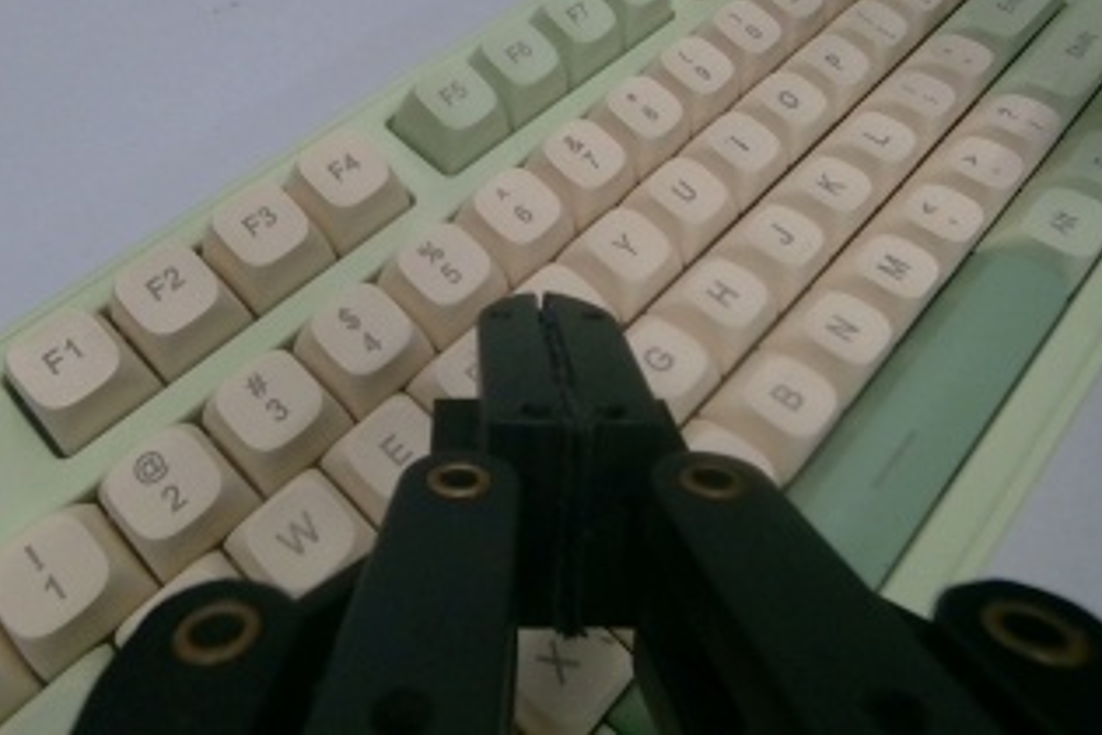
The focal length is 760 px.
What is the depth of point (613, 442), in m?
0.074
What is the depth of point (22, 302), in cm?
17.0
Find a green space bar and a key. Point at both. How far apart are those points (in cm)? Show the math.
Green space bar: pixel (876, 474), depth ~ 11.9 cm
Key: pixel (274, 421), depth ~ 11.7 cm
Gap in the image plane ~ 9.5 cm
Depth gap = 11.9 - 11.7 = 0.2 cm
Straight-line distance = sqrt(gap in the image plane**2 + depth gap**2) = sqrt(9.5**2 + 0.2**2) = 9.5 cm
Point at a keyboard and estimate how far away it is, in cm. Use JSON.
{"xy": [806, 138], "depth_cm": 16.1}
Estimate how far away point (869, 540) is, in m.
0.115
